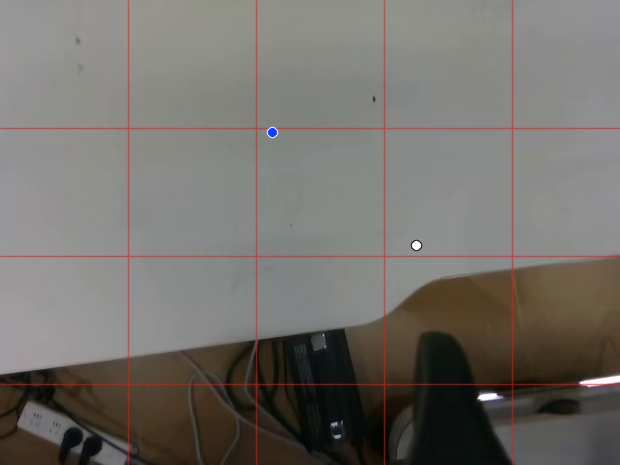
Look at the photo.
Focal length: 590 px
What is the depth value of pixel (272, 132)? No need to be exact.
0.43 m or so.
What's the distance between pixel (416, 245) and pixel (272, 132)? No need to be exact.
Around 0.13 m.
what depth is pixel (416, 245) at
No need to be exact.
It's roughly 0.42 m from the lens.
